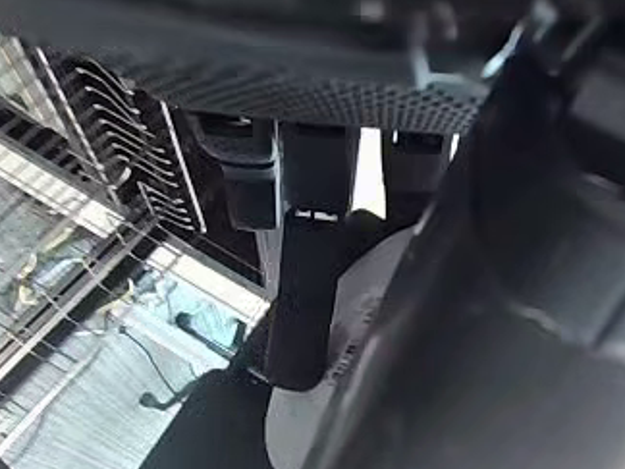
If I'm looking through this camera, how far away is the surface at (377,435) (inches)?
2.4 inches

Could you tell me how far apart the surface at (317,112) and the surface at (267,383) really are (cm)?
7.8 centimeters

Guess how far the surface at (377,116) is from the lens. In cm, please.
10.0 centimeters

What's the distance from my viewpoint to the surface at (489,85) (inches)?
2.4 inches

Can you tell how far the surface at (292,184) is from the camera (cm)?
15.3 centimeters

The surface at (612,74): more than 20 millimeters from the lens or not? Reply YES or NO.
YES

